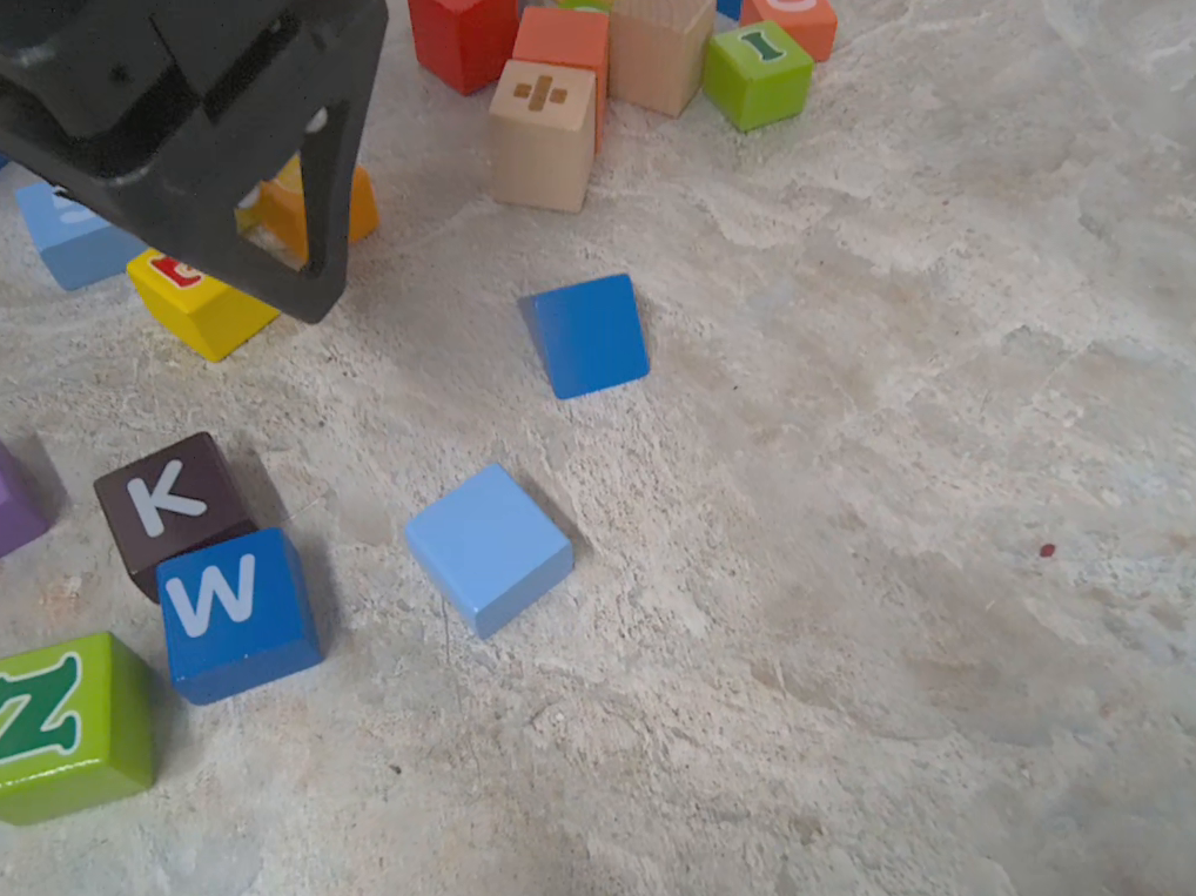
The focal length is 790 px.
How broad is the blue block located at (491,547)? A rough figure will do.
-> 3 cm.
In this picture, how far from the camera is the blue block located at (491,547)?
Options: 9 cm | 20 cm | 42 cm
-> 20 cm
